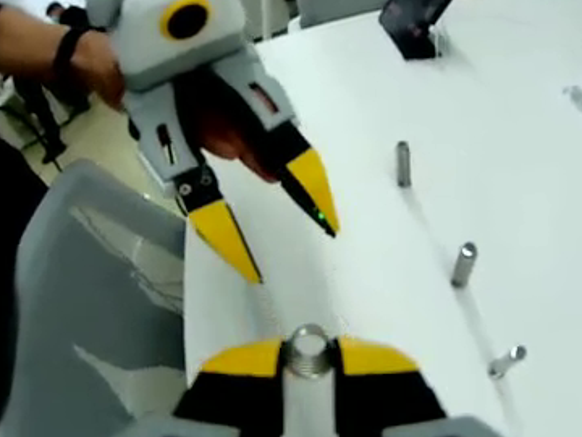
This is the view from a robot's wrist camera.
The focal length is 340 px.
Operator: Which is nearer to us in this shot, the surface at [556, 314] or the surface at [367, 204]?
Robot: surface at [556, 314]
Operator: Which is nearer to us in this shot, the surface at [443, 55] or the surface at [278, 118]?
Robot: surface at [278, 118]
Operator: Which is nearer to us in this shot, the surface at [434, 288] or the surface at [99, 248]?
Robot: surface at [434, 288]
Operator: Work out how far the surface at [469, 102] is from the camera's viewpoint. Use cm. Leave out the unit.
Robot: 41.4
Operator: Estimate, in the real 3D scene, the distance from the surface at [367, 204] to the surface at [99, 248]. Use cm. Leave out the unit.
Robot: 30.0
